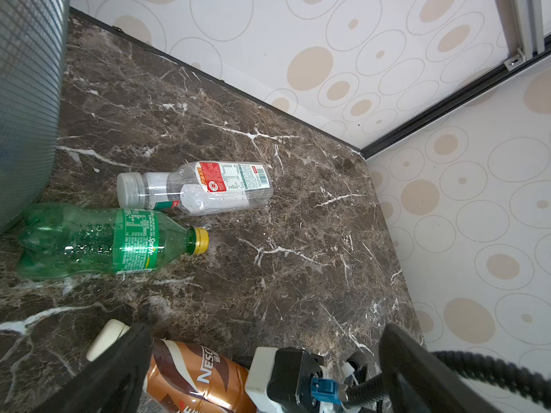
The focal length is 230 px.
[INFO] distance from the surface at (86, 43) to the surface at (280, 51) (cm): 33.1
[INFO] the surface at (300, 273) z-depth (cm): 42.1
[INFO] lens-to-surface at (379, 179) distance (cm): 84.9
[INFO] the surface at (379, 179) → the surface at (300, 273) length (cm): 57.6
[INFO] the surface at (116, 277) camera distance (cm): 23.9
